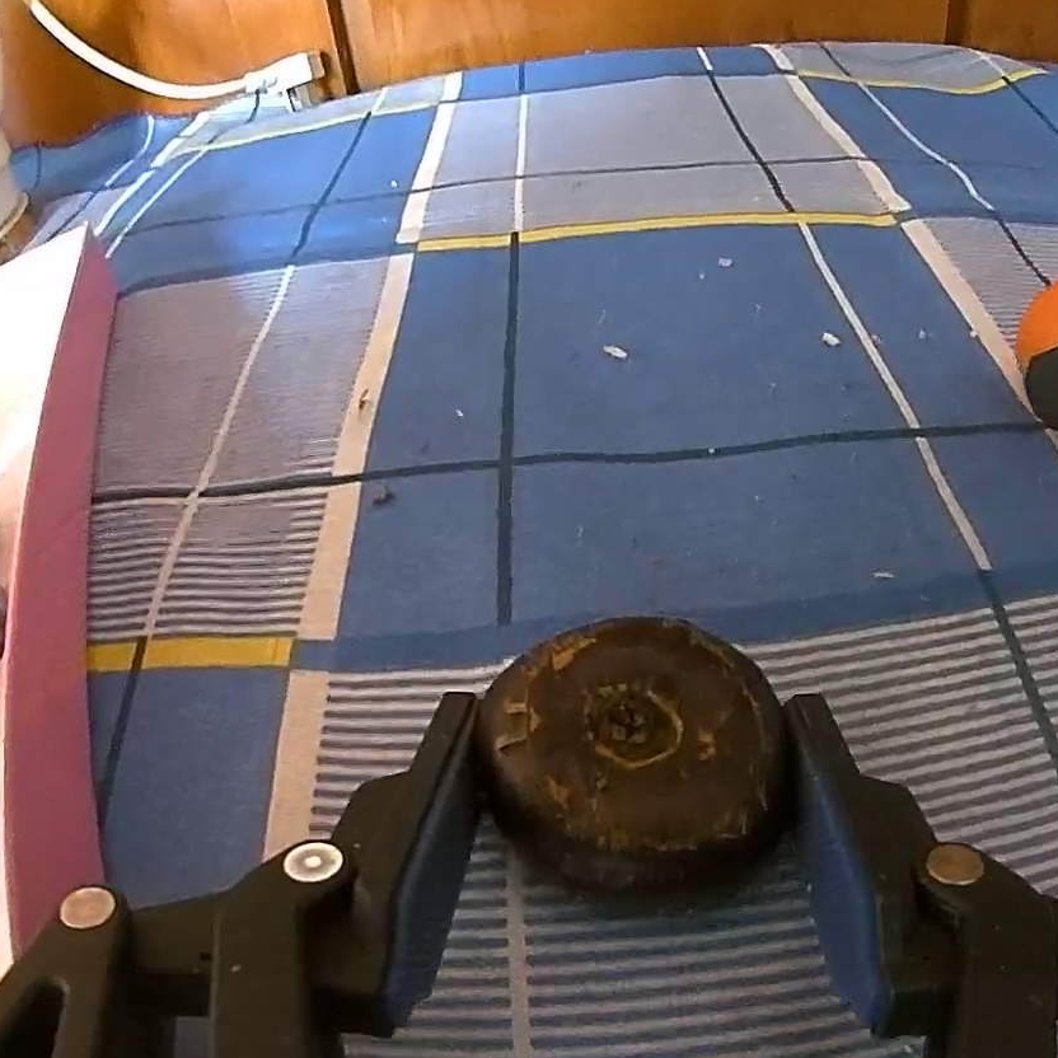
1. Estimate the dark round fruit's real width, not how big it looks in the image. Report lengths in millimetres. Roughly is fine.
42
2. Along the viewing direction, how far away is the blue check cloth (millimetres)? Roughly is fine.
201
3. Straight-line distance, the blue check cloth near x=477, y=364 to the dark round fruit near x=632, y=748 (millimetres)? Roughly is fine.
130
